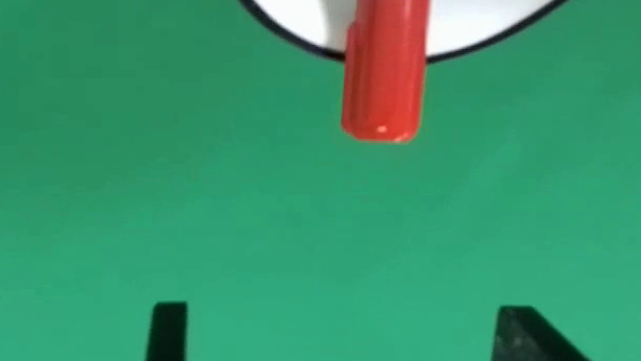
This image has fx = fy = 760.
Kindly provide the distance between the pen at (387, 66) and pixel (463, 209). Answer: Around 0.229 meters
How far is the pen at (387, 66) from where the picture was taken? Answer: Around 0.190 meters
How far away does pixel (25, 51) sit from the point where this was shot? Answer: Around 0.304 meters
